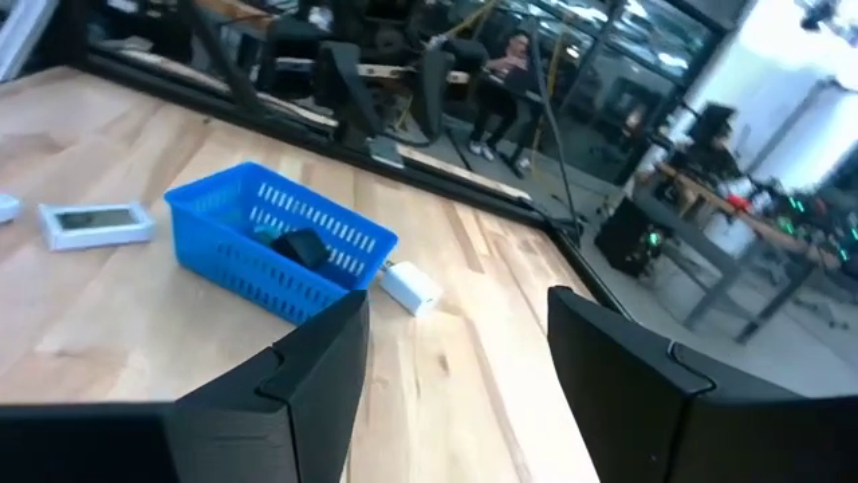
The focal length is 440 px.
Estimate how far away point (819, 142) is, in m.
3.434
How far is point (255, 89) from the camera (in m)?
0.593
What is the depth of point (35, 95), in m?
0.440
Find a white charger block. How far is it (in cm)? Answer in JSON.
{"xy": [409, 286], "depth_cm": 40.0}
